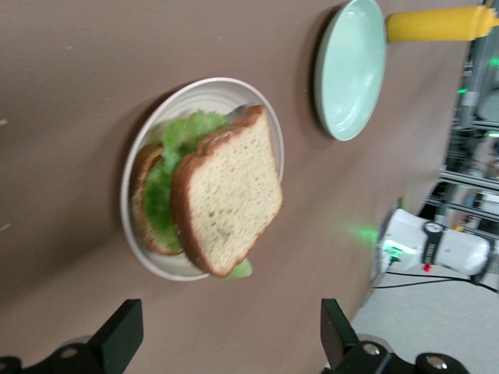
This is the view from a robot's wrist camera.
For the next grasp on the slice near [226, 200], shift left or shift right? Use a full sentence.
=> The lateral correction needed for the slice near [226, 200] is to the left.
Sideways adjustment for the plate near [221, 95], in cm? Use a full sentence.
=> Centering the tool tip on the plate near [221, 95] calls for a sideways translation of 2.0 centimeters left.
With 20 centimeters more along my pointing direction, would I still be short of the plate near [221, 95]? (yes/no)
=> No
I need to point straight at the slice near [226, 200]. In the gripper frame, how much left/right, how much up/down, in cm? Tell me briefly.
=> Move 1.0 centimeters left and 4.7 centimeters up.
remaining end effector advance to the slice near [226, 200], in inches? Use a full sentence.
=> The along-axis distance from the fingertips to the slice near [226, 200] works out to 3.3 inches.
